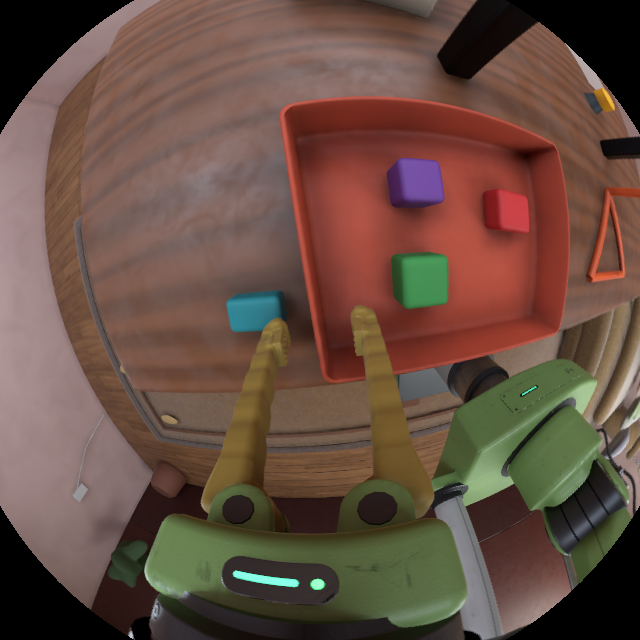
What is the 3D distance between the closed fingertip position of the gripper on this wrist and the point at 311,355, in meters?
0.05

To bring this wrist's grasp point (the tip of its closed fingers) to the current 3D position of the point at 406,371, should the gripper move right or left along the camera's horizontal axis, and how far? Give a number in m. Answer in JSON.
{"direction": "right", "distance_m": 0.065}

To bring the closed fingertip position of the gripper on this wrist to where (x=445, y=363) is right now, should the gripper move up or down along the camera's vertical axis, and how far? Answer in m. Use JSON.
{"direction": "down", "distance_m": 0.028}

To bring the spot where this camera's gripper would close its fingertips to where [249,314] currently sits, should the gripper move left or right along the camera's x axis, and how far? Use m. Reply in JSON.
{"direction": "left", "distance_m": 0.057}

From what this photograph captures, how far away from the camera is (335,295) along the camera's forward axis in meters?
0.19

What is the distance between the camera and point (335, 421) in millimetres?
1234

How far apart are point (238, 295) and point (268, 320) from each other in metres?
0.04

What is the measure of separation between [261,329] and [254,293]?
0.105 ft

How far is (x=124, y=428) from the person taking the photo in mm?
1541

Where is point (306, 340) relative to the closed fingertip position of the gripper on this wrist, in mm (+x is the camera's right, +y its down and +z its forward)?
(-13, 13, 37)

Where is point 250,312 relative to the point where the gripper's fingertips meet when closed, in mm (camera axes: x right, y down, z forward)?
(-56, -12, 1)

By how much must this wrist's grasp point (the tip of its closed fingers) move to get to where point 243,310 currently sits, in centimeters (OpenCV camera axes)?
(-6.2, -1.4, 0.0)

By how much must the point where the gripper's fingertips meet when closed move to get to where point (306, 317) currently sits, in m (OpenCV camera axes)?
(-0.012, -0.008, 0.028)

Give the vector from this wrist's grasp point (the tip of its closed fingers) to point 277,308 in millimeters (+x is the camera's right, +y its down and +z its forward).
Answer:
(-33, -15, 0)

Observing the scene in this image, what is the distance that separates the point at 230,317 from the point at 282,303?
0.150ft

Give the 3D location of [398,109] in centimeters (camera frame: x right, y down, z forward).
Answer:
(5.5, -14.8, 10.0)

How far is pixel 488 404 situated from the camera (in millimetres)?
268

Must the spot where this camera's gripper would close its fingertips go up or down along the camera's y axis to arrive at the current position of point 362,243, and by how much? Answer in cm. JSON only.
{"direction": "up", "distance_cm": 6.9}

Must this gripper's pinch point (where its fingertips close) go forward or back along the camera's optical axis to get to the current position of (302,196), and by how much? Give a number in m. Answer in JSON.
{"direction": "back", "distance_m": 0.027}

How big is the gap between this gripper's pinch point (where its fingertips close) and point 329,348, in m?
0.04
